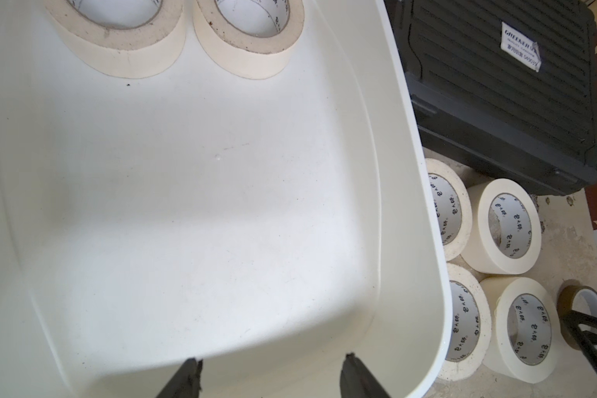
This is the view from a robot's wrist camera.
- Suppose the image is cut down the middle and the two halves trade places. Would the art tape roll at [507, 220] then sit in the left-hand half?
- Yes.
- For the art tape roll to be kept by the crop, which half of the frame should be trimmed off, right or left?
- Left.
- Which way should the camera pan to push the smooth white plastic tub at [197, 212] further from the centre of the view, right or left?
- Right.
